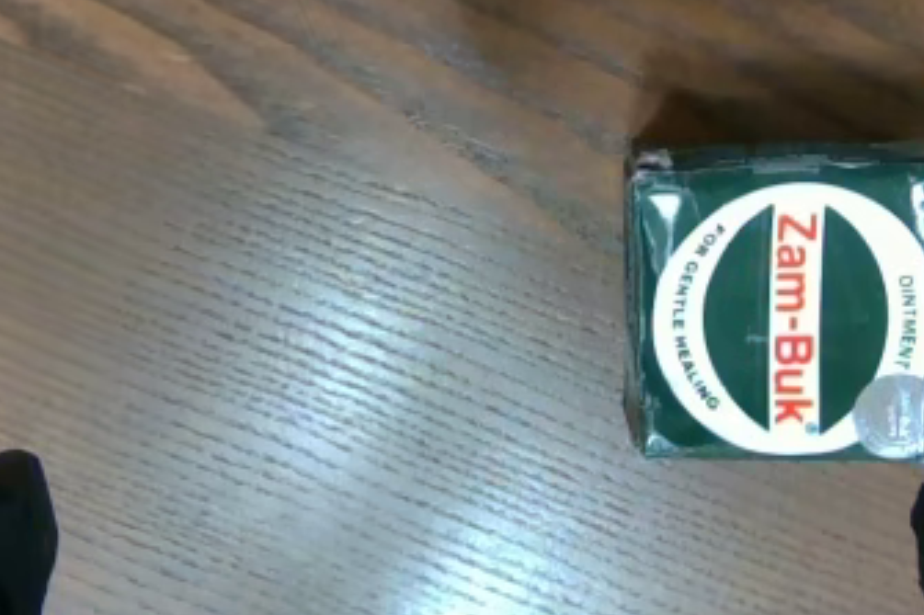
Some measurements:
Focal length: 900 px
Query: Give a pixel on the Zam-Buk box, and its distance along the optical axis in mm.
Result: (795, 335), 175 mm
